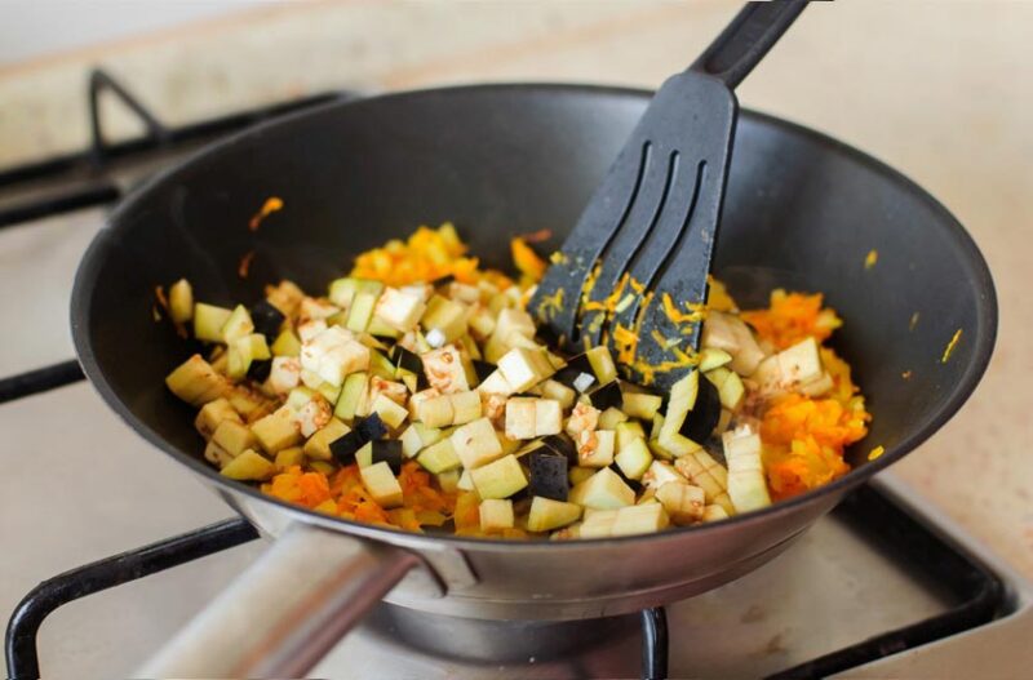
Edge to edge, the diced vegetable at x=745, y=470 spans 1 centimeter.
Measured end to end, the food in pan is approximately 22 centimeters.
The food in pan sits 53 centimeters from the camera.
